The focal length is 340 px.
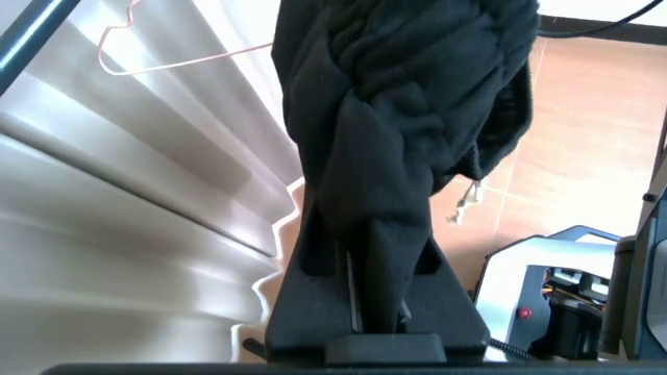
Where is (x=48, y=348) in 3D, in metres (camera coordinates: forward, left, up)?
(0.609, 0.511, -0.291)

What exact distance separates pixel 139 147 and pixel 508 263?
99.3 centimetres

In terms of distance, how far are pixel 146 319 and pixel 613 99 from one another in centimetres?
178.6

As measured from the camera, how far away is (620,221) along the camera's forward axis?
1152 millimetres

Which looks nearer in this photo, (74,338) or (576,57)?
(74,338)

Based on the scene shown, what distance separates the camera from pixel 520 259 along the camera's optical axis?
959mm

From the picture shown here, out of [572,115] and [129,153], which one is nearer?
[129,153]

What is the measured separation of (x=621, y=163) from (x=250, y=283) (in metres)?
1.453

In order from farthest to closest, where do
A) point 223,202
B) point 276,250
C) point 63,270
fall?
1. point 276,250
2. point 223,202
3. point 63,270

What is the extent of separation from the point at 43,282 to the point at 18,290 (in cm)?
3.4

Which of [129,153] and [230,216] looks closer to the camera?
[129,153]

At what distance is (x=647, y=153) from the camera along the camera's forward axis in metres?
1.211

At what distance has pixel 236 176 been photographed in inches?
41.26

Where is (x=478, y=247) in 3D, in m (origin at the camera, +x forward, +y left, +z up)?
(1.254, -0.556, -0.219)

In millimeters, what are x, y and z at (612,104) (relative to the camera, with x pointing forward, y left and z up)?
(1320, -1121, 334)

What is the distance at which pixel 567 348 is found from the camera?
0.869m

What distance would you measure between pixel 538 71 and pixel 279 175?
3.964 feet

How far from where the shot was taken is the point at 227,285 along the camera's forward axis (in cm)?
113.1

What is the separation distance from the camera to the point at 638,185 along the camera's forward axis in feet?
3.872

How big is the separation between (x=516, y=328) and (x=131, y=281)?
0.982 meters

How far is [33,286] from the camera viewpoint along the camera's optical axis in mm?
554

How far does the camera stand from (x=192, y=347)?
100.4cm

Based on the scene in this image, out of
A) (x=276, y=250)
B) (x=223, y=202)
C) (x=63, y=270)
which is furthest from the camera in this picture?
(x=276, y=250)
